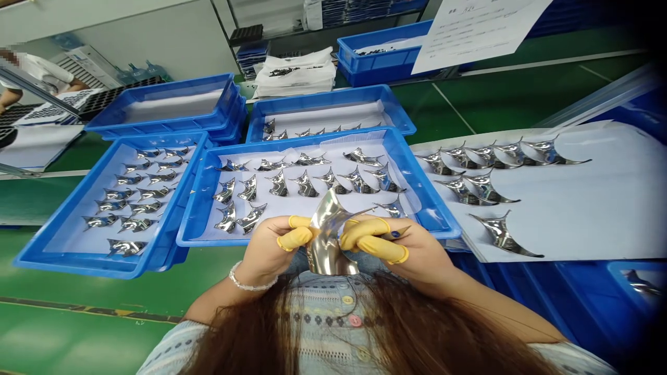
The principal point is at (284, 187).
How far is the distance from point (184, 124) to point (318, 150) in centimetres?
48.7

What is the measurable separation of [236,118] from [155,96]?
46.9 cm

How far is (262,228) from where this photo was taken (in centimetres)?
19.4

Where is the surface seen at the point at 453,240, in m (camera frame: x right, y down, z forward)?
(0.396, 0.165, 0.382)

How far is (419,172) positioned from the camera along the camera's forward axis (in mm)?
356

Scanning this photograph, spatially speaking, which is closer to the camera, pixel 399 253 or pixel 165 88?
pixel 399 253

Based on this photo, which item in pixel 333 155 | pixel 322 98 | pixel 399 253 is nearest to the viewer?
pixel 399 253

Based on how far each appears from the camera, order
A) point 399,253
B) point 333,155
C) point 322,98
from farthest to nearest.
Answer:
1. point 322,98
2. point 333,155
3. point 399,253

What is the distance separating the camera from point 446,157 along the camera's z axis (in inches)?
17.38

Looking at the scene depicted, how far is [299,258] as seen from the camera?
515 millimetres

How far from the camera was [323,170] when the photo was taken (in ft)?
1.506

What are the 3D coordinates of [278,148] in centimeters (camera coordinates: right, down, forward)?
(-2.1, -17.9, 55.6)

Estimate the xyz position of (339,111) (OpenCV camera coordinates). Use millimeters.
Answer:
(241, -444, 711)

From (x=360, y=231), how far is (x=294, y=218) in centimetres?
6.6

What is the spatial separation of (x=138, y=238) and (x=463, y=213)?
83.9cm

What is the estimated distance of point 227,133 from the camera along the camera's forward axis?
2.061ft

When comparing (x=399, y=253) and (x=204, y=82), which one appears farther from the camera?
(x=204, y=82)

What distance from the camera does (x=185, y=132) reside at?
62.1 centimetres

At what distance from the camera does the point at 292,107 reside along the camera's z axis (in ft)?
2.414

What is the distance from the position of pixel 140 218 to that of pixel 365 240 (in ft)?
2.037

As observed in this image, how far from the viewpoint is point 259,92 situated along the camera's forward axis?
0.799 metres

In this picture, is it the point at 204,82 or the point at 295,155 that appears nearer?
the point at 295,155

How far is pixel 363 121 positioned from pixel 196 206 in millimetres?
701
